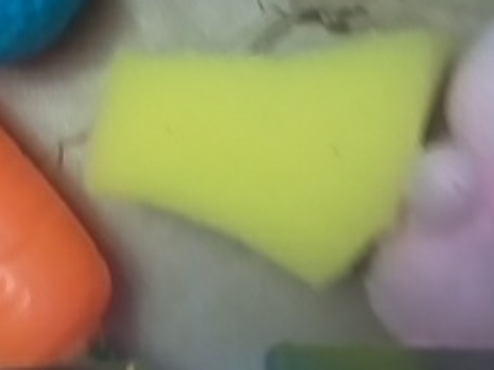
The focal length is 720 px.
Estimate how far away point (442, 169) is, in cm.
11.1
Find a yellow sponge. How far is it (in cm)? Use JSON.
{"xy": [287, 152], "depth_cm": 11.6}
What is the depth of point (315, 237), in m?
0.12
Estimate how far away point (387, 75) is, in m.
0.11
